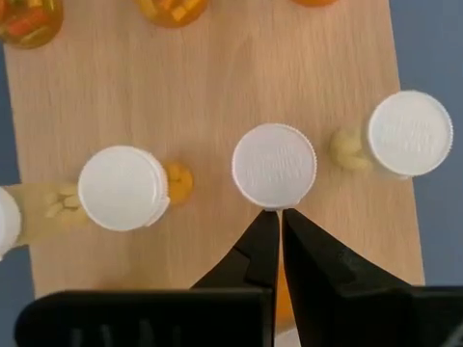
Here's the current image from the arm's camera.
Relative to where the bottle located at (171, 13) is, is the small white cap located at (273, 159) closer to the lens or farther from it?
Answer: closer
To get to the small white cap located at (273, 159) in this view, which way must the bottle slide, left or right?
Answer: right
For grasp planning: is the width of the small white cap located at (273, 159) more than 0.04 m?
Answer: no
The direction from the small white cap located at (273, 159) to the bottle in the image: down or up?
Answer: up
